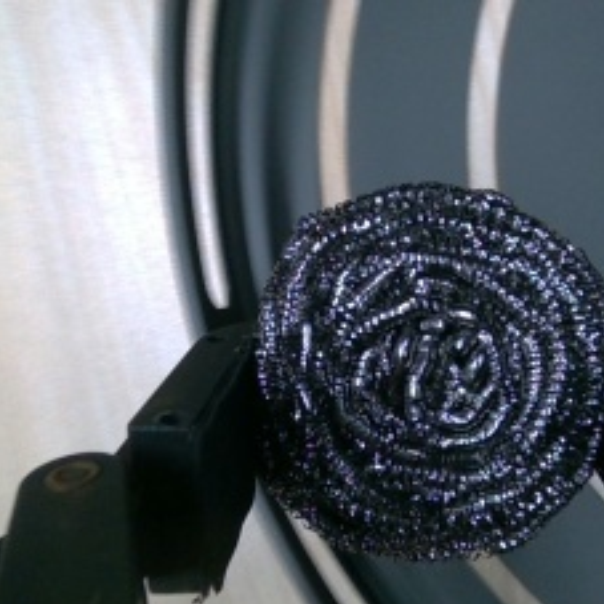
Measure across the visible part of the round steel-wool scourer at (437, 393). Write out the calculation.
True size ≈ 4.9 cm
Endpoints: (437, 184), (437, 557)
Size in pixels = 557 - 184 = 373 px
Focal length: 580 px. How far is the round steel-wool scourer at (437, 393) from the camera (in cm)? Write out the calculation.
Depth = focal length × true size / size in pixels = 580 × 4.9 / 373 = 7.6 cm
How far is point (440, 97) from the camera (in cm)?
15.6
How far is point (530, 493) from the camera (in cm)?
7.4
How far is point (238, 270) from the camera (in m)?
0.161
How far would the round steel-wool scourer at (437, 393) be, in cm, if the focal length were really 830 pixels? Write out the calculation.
Depth = focal length × true size / size in pixels = 830 × 4.9 / 373 = 10.9 cm
